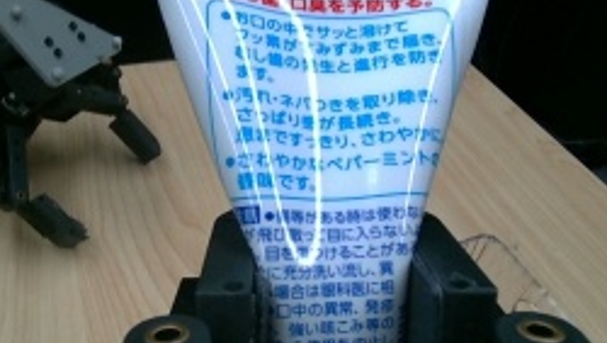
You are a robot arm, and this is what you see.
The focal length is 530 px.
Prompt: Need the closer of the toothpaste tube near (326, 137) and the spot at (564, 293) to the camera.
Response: The toothpaste tube near (326, 137)

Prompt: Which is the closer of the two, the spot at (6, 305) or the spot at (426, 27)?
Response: The spot at (426, 27)

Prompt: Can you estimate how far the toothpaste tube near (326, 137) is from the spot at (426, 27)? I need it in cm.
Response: Approximately 2.2 centimetres

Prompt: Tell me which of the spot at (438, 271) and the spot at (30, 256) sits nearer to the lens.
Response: The spot at (438, 271)

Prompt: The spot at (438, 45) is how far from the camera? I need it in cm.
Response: Approximately 8.0 centimetres

